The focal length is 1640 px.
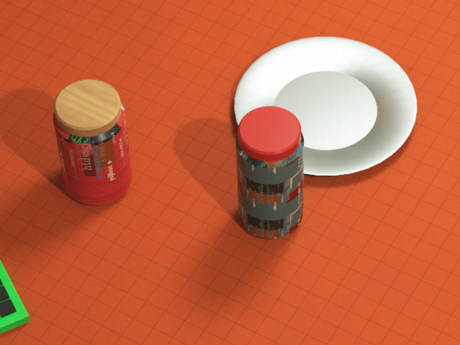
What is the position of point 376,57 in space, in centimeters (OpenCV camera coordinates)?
(16.9, -13.3, 189.1)

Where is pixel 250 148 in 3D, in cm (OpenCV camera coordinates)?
(2.1, -2.4, 164.1)

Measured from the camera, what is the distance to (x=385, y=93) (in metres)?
1.862

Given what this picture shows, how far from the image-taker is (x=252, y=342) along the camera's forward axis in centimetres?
167.3

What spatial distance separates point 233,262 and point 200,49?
12.12 inches

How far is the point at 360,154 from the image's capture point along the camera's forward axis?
180.5 centimetres

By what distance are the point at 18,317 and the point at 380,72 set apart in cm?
51.0

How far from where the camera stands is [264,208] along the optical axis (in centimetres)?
170.3

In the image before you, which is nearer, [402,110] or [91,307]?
[91,307]

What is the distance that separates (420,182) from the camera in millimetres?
1793

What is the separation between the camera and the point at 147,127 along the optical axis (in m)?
1.853

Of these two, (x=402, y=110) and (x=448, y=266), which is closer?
(x=448, y=266)

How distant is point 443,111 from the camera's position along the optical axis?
1.855 m

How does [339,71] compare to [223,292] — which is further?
[339,71]

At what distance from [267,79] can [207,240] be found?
0.229 metres

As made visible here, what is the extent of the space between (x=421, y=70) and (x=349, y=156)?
16.1 cm

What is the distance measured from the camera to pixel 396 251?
1738 mm
